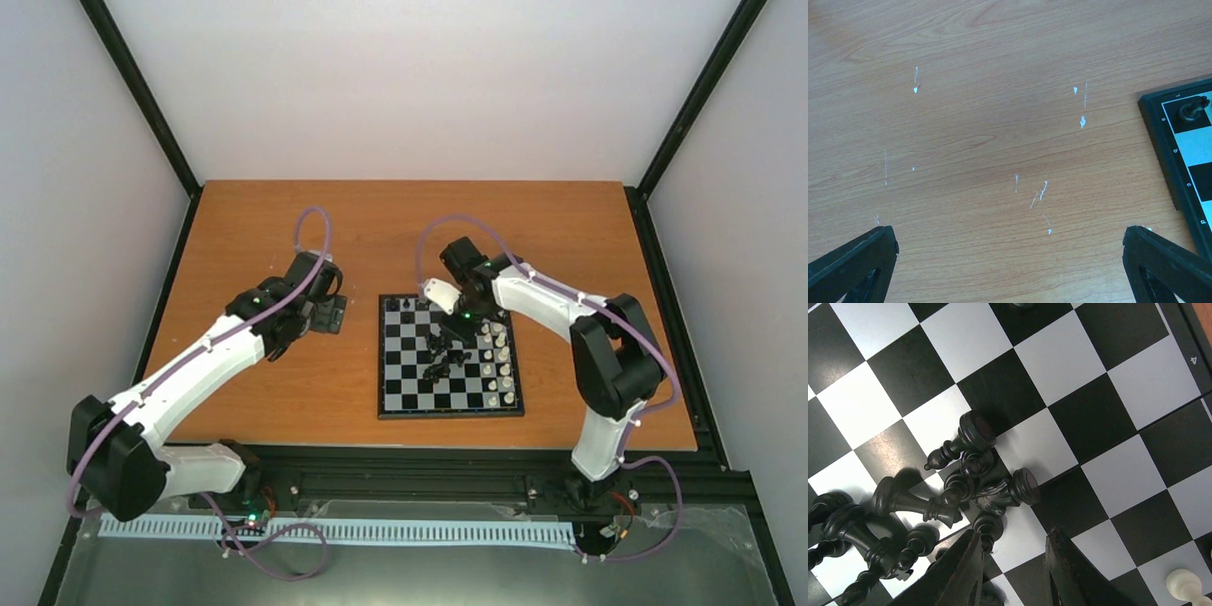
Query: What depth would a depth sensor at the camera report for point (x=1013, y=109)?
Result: 0.288 meters from the camera.
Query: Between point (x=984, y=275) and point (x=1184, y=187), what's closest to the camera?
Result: Point (x=1184, y=187) is closest.
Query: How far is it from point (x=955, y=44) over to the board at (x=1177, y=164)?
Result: My estimate is 0.294 meters.
